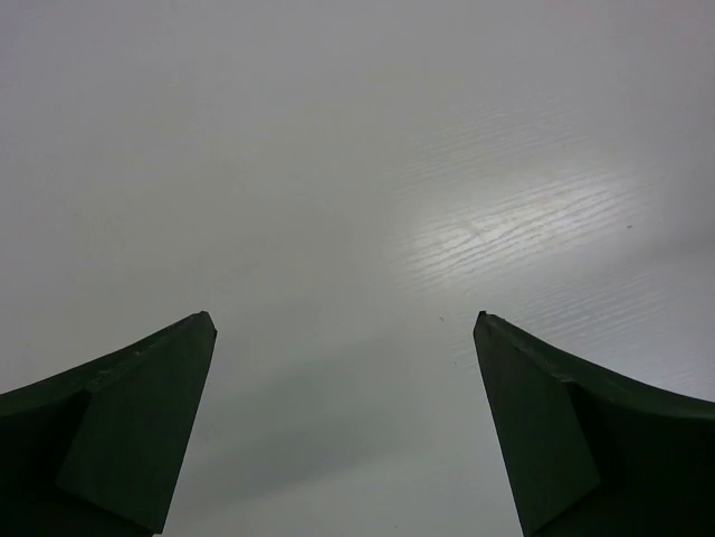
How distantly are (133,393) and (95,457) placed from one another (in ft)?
0.05

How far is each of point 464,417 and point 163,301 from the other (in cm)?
21.8

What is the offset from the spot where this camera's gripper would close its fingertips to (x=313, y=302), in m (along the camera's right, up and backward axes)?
(-0.026, -0.004, -0.148)

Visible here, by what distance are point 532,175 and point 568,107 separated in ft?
0.18

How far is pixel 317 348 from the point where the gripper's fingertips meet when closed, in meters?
0.15

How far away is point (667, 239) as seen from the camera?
294 mm

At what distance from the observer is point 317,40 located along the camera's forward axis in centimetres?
30.7

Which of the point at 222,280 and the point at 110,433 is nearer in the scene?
the point at 110,433

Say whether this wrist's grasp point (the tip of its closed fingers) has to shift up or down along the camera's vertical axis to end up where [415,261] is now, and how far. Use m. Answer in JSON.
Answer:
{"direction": "up", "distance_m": 0.024}

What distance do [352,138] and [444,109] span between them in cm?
6.7

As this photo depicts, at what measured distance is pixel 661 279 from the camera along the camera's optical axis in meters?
0.29

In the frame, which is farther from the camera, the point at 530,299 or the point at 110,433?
the point at 530,299

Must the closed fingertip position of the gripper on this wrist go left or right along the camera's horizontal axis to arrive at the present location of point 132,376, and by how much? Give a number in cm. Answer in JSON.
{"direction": "left", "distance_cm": 4.6}

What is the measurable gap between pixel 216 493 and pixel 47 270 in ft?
0.63

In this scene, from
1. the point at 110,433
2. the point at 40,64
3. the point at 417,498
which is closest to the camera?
the point at 110,433

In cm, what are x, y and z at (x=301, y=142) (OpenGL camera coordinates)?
(-4.2, 8.8, -30.3)

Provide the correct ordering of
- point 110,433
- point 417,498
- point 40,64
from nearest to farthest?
point 110,433, point 417,498, point 40,64

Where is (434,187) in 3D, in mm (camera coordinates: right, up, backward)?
(49, 56, -300)

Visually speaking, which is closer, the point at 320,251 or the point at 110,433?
the point at 110,433

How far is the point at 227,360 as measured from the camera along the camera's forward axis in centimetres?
29.6

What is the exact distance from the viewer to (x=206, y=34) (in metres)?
0.31

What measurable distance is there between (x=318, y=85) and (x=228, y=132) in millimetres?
71

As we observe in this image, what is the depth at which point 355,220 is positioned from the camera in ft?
0.98

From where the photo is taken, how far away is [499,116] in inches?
11.87

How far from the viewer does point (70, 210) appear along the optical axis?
304 millimetres

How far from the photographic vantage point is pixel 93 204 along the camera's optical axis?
0.30 m

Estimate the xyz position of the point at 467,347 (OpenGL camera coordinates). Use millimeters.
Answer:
(71, -52, -293)
